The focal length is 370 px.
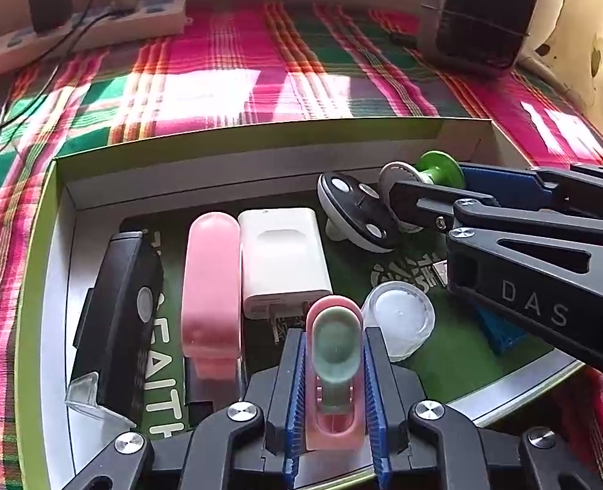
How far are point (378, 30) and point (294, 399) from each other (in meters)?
0.424

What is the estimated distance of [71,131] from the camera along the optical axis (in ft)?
0.678

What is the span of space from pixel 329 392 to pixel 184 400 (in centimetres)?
5.5

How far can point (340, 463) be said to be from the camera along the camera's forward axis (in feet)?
0.364

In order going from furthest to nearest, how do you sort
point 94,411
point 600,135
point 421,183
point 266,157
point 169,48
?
1. point 600,135
2. point 169,48
3. point 266,157
4. point 421,183
5. point 94,411

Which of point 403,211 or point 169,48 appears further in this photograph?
point 169,48

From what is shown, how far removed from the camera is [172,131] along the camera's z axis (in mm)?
206

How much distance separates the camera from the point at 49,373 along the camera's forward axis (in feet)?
0.339

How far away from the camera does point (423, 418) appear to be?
7.2cm

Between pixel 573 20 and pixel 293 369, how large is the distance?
25.65 inches

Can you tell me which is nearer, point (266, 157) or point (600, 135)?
point (266, 157)

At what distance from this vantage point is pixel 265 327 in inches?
5.56

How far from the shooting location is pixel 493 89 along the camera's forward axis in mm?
324

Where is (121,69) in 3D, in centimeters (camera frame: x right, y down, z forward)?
(-15.5, -14.8, 26.3)

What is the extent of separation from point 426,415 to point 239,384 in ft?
0.211

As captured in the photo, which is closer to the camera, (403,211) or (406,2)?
(403,211)

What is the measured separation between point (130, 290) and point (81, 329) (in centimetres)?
2.3

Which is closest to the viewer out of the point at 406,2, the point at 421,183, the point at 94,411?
the point at 94,411

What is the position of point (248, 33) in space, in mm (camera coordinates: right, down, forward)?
(-56, -213, 328)

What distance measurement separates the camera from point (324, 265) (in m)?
0.139

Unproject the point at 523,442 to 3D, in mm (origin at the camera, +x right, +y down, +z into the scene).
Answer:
(46, 42, 60)

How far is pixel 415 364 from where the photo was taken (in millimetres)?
137

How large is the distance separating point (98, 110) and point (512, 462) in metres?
0.287
